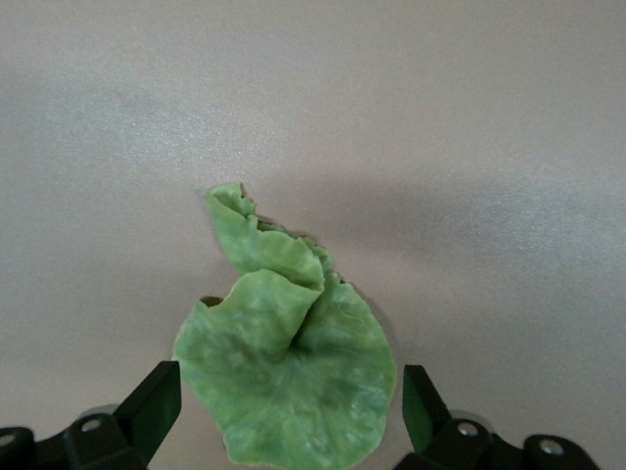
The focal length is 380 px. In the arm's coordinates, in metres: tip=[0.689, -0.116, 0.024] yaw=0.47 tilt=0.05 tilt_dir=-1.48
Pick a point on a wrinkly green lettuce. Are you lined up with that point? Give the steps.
Wrinkly green lettuce: at (288, 361)
Spot straight below the gripper: (296, 358)
Offset right in the image ≈ -0.004 m
Offset up in the image ≈ -0.001 m
Image right, in the arm's axes = (cos(yaw), sin(yaw)) = (cos(0.47), sin(0.47)) = (0.892, 0.453)
Image up, in the arm's axes = (-sin(yaw), cos(yaw)) = (-0.453, 0.892)
Move = offset right × image right + offset up × image up = -0.004 × (0.892, 0.453) + (-0.001) × (-0.453, 0.892) = (-0.003, -0.003) m
Goal = tip + move = (0.689, -0.116) + (-0.003, -0.003) = (0.686, -0.119) m
Distance to move = √((-0.003)² + (-0.003)²) = 0.004 m
Lined up (within 0.02 m)? 0.004 < 0.02, so yes
